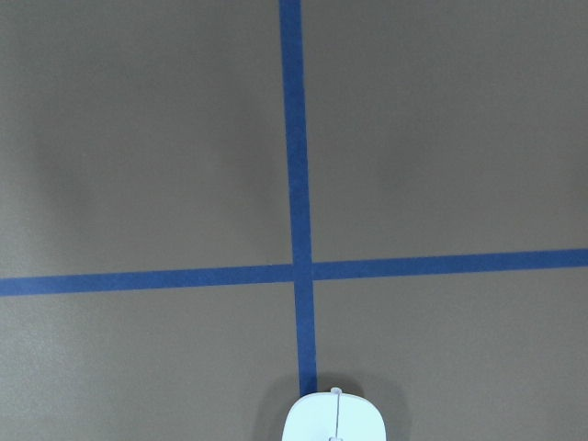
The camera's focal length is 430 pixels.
1. distance the surface at (x=310, y=317) and the surface at (x=264, y=376)
1.7 inches
2. i need the depth for the surface at (x=234, y=274)
8.7 inches
3. How far back from the lens is the surface at (x=310, y=317)?
8.9 inches
4. Estimate the camera's range to the surface at (x=14, y=67).
7.7 inches
